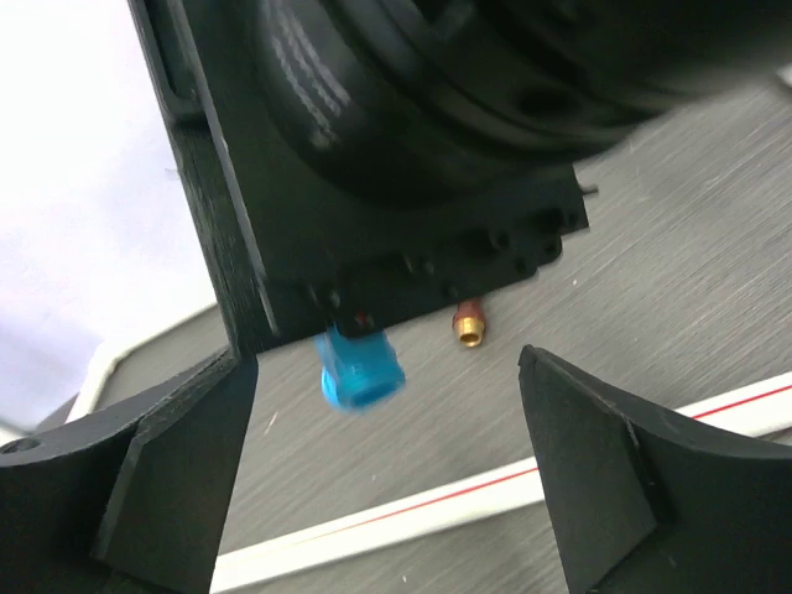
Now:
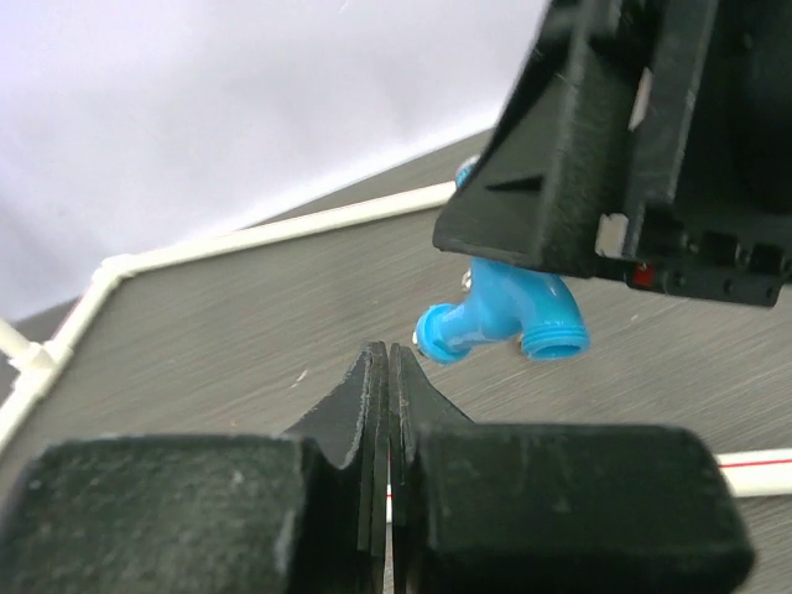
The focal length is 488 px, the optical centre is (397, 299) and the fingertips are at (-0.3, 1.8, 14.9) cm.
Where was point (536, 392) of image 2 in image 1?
[485, 387]
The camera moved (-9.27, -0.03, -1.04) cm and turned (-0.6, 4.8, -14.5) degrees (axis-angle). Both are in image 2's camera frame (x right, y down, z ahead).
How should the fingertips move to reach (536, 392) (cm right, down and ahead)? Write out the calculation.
Same point in image 1: (485, 387)
Lens distortion: small
Without the rotation = (485, 387) rotated by (0.6, -4.8, 14.5) degrees = (420, 395)
Parallax in x = 420 - 536 = -116 px
Pixels from centre = 420 - 397 = 23 px
Depth = (focal length * move right - pixels from centre * move ahead) / parallax = (488 * (-9.27) - 23 * (-1.04)) / (-116) = (-4523.76 - (-23.92)) / (-116) = -4499.84 / (-116) = 38.8 cm
Right of the camera = (x - centre x) * depth / focal length = (536 - 397) * 38.8 / 488 = 11.1 cm
Down from the camera = (y - centre y) * depth / focal length = (392 - 299) * 38.8 / 488 = 7.4 cm
From the fingertips = (right, down, depth) - fingertips = (11.1, 7.4, 38.8) - (-0.3, 1.8, 14.9) = (11.4, 5.6, 23.9) cm
Would the fingertips close on that exact spot? no
